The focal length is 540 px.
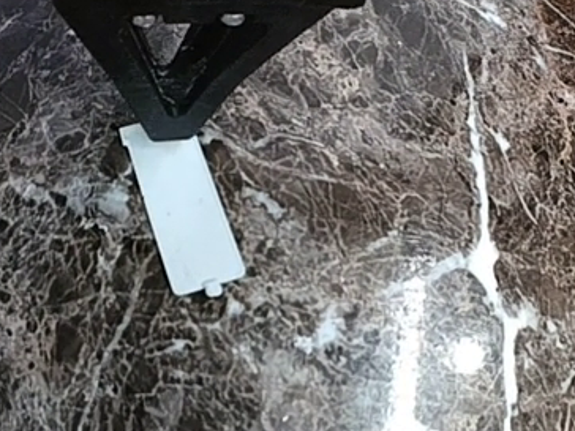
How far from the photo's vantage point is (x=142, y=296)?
0.16 m

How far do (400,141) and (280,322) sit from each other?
86mm

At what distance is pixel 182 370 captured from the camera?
15.5 cm

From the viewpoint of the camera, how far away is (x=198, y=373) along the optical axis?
15.5cm

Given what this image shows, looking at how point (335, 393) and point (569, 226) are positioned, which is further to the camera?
point (569, 226)

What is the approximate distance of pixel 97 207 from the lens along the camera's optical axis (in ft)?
0.55

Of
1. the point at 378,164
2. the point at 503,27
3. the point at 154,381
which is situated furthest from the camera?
the point at 503,27

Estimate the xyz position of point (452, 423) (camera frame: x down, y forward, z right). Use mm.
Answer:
(68, 166, 56)

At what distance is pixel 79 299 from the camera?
156 mm

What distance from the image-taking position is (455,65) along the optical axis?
230 millimetres

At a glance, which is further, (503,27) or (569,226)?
(503,27)

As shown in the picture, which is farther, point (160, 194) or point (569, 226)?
point (569, 226)

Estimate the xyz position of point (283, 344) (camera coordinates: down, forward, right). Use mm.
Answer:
(40, 165, -1)

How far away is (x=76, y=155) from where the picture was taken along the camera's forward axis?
0.17m

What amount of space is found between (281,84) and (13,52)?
0.346 feet

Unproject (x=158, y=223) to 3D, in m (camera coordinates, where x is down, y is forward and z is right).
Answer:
(0.002, 0.170, -0.041)

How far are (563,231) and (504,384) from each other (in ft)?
0.24

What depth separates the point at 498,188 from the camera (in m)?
0.21

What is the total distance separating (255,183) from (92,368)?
0.08 meters

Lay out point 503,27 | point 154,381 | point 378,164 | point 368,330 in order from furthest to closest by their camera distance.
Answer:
point 503,27, point 378,164, point 368,330, point 154,381

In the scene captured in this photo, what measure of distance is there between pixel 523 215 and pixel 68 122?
177mm

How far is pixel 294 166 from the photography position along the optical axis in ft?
0.62

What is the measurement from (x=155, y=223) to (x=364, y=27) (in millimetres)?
127
